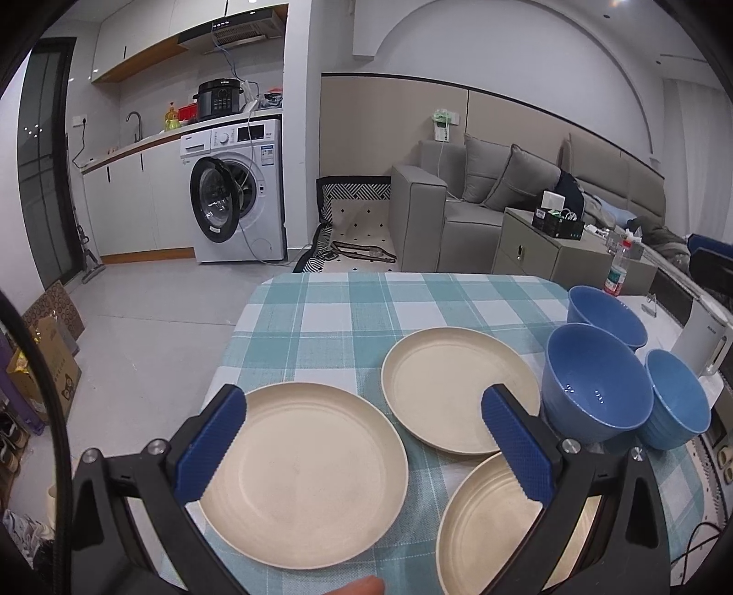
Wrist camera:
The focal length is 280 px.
How much distance separates the camera from the spot at (358, 420)? Roughly is fine.
Answer:
Estimated at 0.3 metres.
For this image, determine the depth of the spot at (398, 164). Roughly is fine.
Answer:
1.8 metres.
The spot at (557, 102) — depth? Roughly is fine.
Answer:
I'd estimate 1.4 metres.
Is it the case that the spot at (234, 158) is closer to the camera than the spot at (321, 226)? Reply YES or NO.
Answer:
YES
How far is the spot at (398, 164) to the spot at (361, 444)? Roughly is fine.
Answer:
Just about 2.0 metres.
Judging by depth only, is the spot at (361, 444) nearer to the viewer than the spot at (153, 451)? Reply YES or NO.
Answer:
NO
How far is the spot at (557, 102) to the spot at (358, 420)? Roughly is fine.
Answer:
approx 2.7 metres
